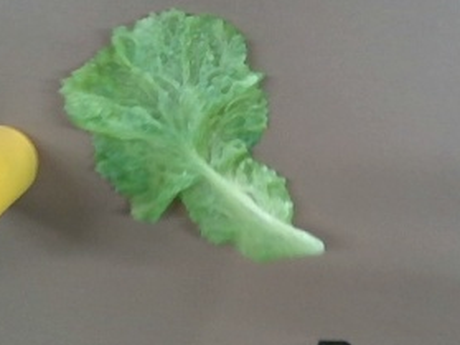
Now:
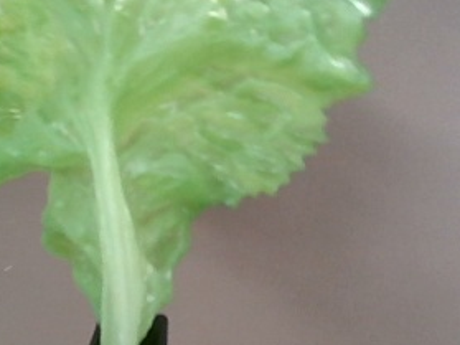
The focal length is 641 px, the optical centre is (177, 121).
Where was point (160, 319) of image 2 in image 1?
on the gripper
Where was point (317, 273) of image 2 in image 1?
[257, 269]
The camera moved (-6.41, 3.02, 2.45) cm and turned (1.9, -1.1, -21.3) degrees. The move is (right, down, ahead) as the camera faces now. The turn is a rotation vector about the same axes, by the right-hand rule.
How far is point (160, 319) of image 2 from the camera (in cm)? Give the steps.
In image 1: it moves with the camera, so can't triangulate
Estimated depth ≈ 15.6 cm
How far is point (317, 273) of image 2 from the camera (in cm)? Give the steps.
In image 1: (257, 269)
Lens distortion: small
Corrected for the turn = (257, 269) rotated by (-1.9, 1.1, 21.3) degrees = (206, 313)
Parallax in x = 206 - 317 = -111 px
Pixels from centre = 206 - 177 = 29 px
Depth = (focal length · move right - pixels from centre · move ahead) / parallax = (641 · (-6.41) - 29 · 2.45) / (-111) = (-4108.81 - 71.05) / (-111) = -4179.86 / (-111) = 37.7 cm
